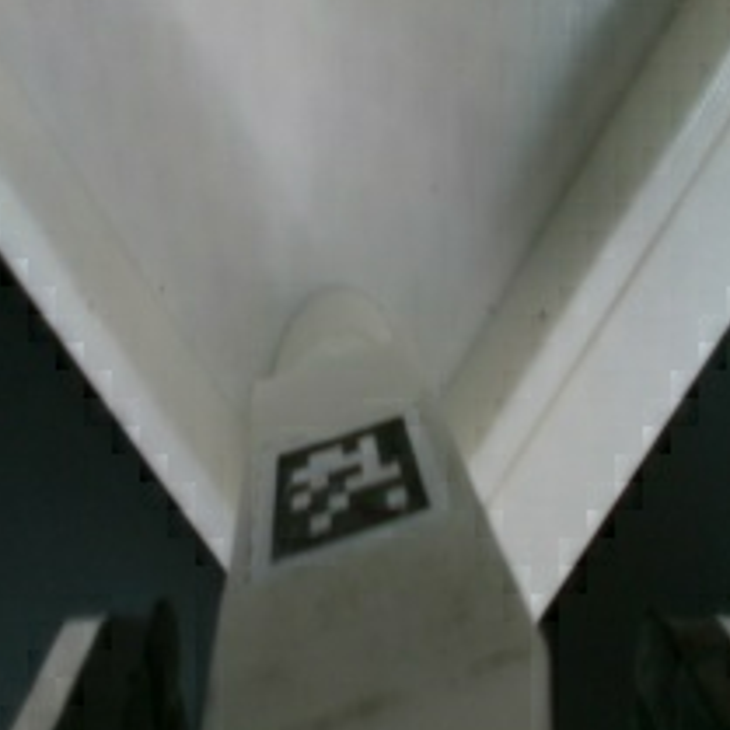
**Question:** Along the viewing direction, how far away is the spot at pixel (x=522, y=302)?
**Answer:** 13.0cm

**Question:** How far does the camera sit from the spot at pixel (x=89, y=612)?
**Answer:** 14.3cm

**Question:** Estimate the camera's range to the spot at pixel (x=64, y=43).
**Answer:** 12.0cm

**Question:** Camera-to-spot at pixel (x=682, y=110) range?
**Answer:** 11.1cm

**Question:** How far do you reckon the spot at pixel (x=64, y=43) is from the spot at pixel (x=522, y=302)?
**Answer:** 10.7cm

**Question:** Depth comparison between the spot at pixel (x=12, y=494) and the spot at pixel (x=469, y=508): which is farther?
**Answer:** the spot at pixel (x=12, y=494)

